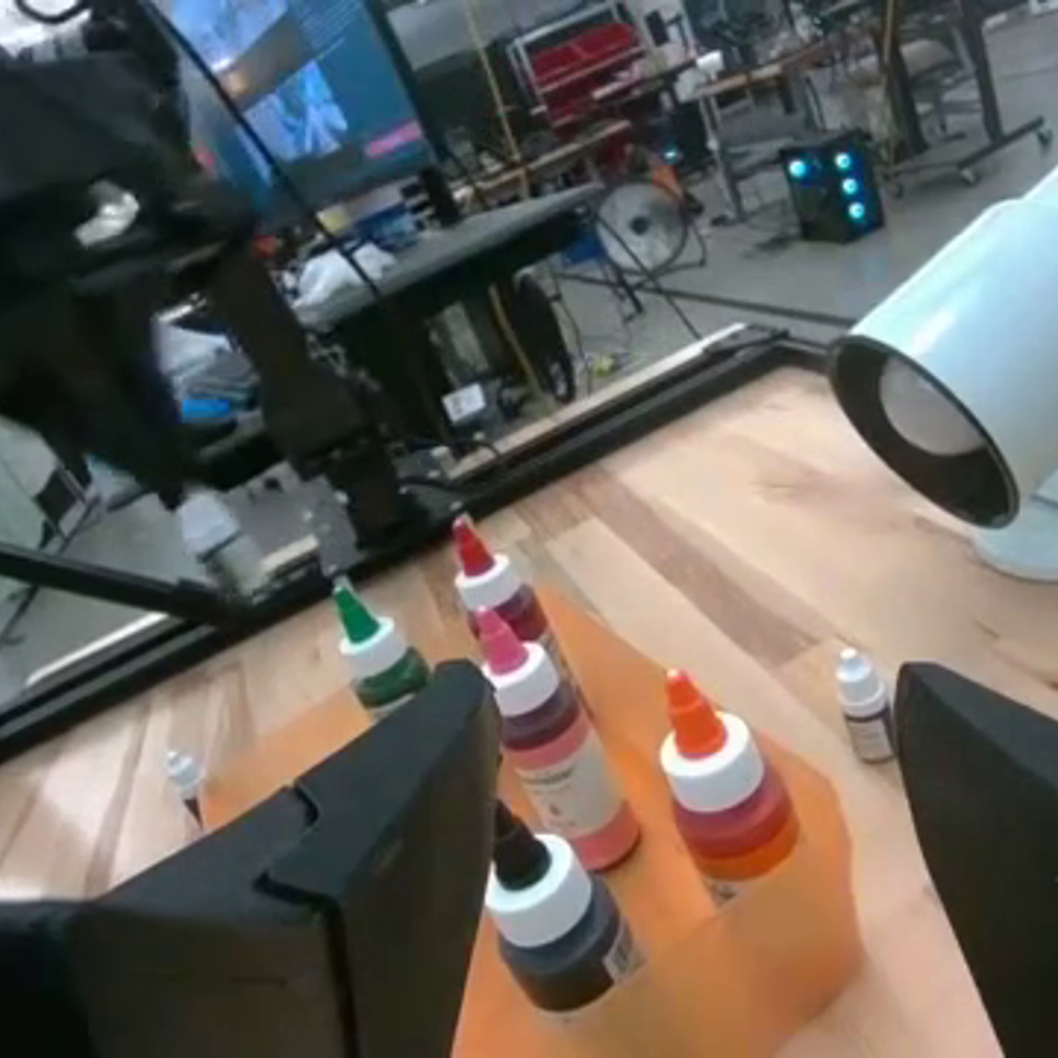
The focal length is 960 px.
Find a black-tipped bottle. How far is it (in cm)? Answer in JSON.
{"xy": [568, 950], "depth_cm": 25.2}
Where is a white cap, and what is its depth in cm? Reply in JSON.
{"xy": [712, 780], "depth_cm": 26.8}
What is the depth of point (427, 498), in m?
0.80
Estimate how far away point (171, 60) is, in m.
0.55
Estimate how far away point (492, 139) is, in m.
3.84
